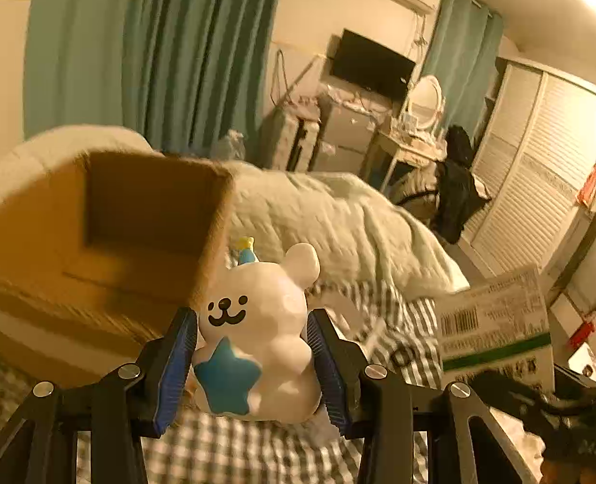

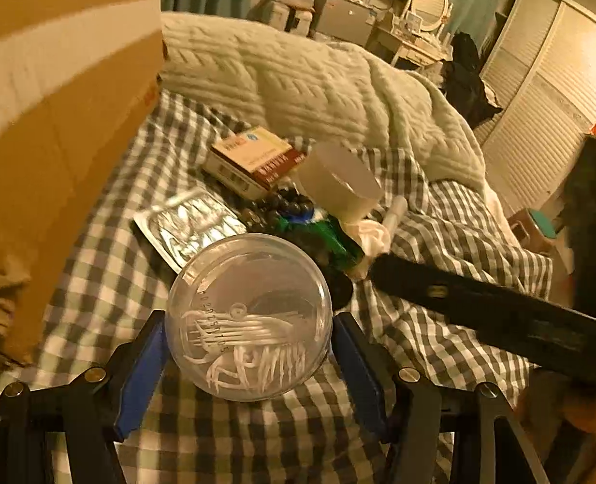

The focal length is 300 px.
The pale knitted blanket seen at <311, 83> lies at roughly 345 mm from the camera.
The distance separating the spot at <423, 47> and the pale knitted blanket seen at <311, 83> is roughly 2082 mm.
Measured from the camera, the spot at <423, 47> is 1726 mm away.
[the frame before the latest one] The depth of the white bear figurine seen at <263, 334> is 95 mm.
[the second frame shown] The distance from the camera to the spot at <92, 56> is 94 mm.
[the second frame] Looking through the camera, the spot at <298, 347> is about 106 mm away.
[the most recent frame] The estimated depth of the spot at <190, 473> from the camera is 101 mm.
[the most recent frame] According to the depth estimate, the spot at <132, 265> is 157 mm from the camera.
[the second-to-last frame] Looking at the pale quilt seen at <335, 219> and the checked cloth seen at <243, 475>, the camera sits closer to the checked cloth.
